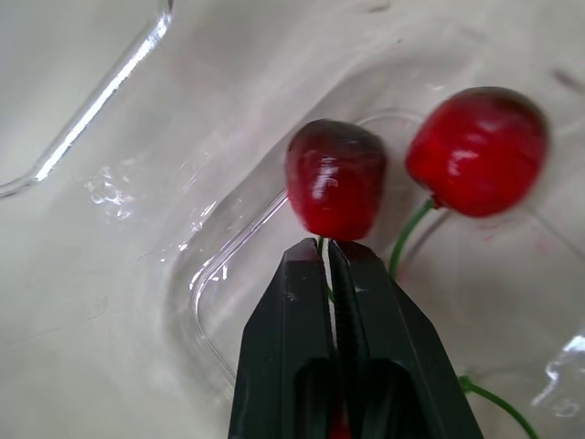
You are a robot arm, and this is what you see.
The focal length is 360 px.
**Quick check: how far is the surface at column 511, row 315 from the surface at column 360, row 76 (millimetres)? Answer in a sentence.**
Taking depth into account, the surface at column 511, row 315 and the surface at column 360, row 76 are 83 mm apart.

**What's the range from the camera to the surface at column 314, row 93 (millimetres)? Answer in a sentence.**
In camera coordinates, the surface at column 314, row 93 has a depth of 116 mm.

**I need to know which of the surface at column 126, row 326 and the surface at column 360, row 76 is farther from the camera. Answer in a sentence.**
Of the surface at column 126, row 326 and the surface at column 360, row 76, the more distant from the viewpoint is the surface at column 126, row 326.

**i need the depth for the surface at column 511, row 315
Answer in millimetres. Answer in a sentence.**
In this image, the depth of the surface at column 511, row 315 is roughly 98 mm.

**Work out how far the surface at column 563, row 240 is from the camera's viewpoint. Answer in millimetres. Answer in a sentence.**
Looking through the camera, the surface at column 563, row 240 is about 95 mm away.

